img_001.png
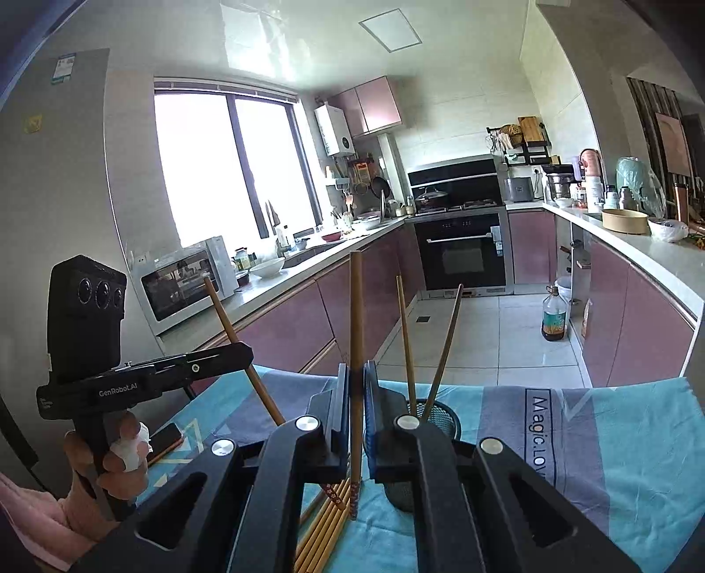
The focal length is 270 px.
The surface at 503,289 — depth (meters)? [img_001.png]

Depth: 2.10 m.

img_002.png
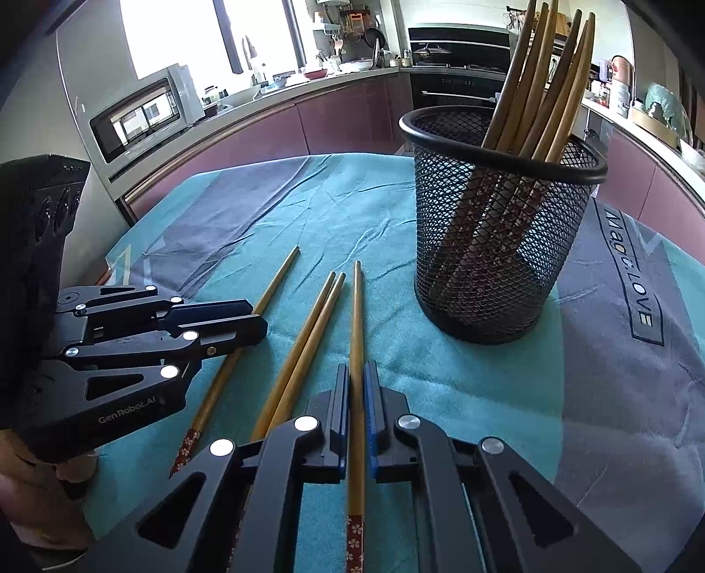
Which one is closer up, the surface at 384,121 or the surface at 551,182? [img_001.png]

It looks like the surface at 551,182 is nearer.

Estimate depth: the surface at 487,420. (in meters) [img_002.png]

Maybe 0.10 m.

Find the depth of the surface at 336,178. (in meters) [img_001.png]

The surface at 336,178 sits about 2.26 m away.

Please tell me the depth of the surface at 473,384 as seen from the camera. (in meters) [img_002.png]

Roughly 0.12 m from the viewpoint.

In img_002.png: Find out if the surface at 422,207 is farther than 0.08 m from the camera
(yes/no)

Yes.

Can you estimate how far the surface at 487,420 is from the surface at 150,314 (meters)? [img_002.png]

Around 0.18 m, point to point.

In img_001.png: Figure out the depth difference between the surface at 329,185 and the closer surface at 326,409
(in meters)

Looks like 2.16 m.

